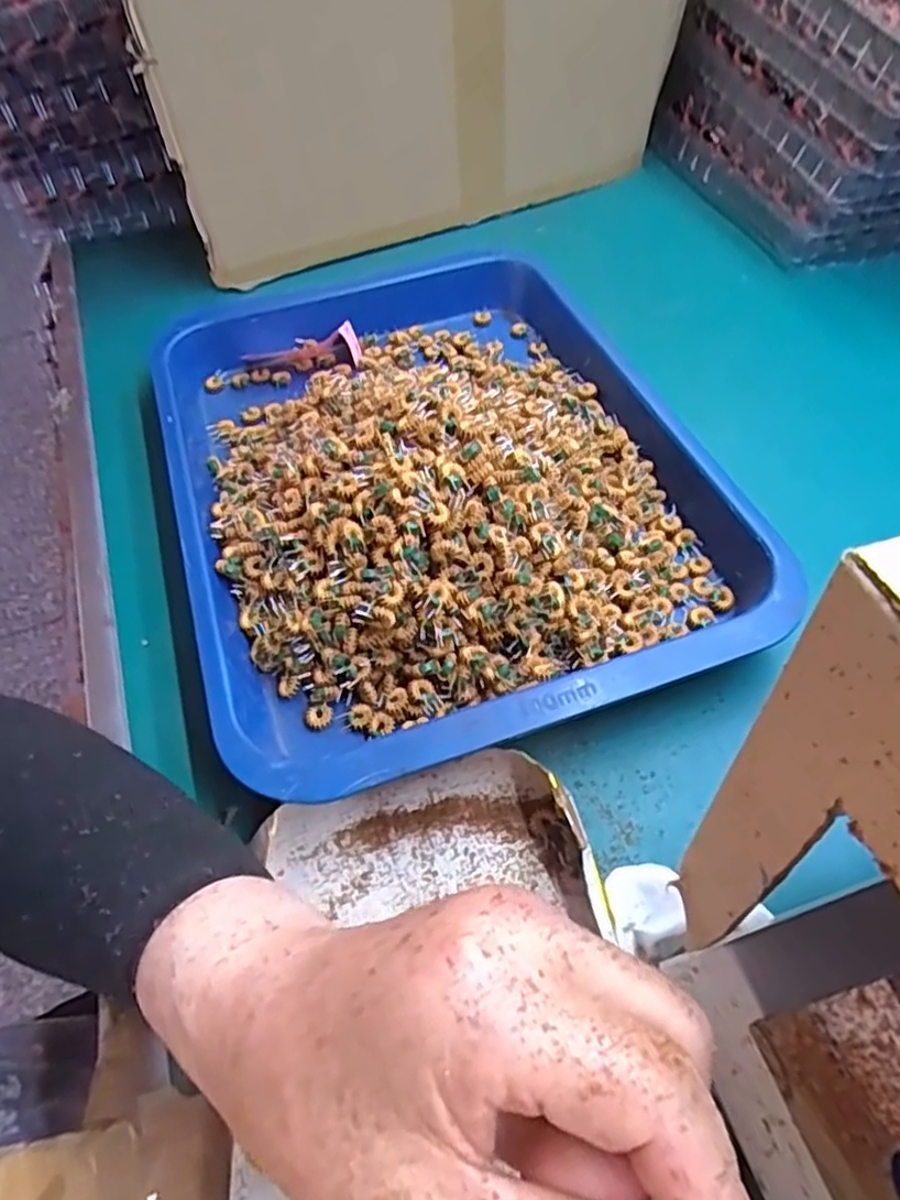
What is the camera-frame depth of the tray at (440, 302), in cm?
42.2
